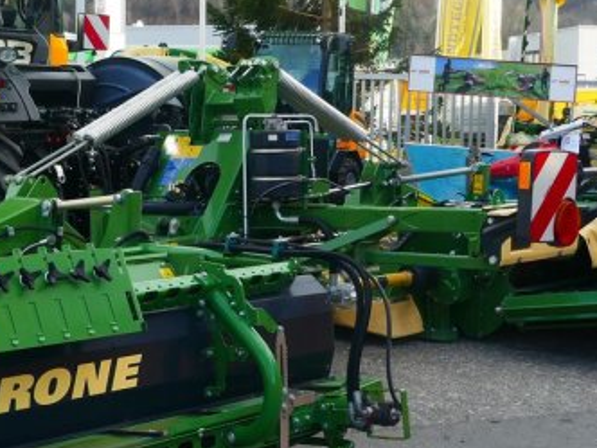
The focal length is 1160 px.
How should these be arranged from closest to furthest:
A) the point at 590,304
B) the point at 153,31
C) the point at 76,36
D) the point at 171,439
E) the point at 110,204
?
1. the point at 171,439
2. the point at 110,204
3. the point at 590,304
4. the point at 76,36
5. the point at 153,31

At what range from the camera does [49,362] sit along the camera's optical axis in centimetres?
332

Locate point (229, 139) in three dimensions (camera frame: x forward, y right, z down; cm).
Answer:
(564, -34, -41)

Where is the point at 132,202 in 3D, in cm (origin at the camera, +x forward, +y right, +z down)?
(518, -75, -10)

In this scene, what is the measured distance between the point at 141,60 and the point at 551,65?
6201 mm

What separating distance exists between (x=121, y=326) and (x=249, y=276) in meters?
0.73

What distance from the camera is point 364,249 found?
5881 millimetres

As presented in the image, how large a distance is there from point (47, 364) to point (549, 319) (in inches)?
138

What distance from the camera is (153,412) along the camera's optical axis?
12.0 ft

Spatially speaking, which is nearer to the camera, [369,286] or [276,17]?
[369,286]

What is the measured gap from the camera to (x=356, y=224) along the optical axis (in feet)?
19.3

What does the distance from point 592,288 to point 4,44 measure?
3743 millimetres

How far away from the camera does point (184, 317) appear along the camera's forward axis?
12.2ft

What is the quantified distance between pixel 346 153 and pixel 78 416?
21.7 feet

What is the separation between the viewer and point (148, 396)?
3643 mm

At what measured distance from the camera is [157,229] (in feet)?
19.2

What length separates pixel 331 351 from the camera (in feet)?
14.0

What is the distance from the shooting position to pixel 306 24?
77.4ft

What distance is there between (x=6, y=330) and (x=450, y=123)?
33.7 feet

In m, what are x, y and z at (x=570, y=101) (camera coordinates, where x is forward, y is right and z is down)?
(12.81, 2.94, -1.33)

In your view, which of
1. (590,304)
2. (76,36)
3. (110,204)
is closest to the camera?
(110,204)

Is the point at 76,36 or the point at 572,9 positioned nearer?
the point at 76,36

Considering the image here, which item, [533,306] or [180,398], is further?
[533,306]
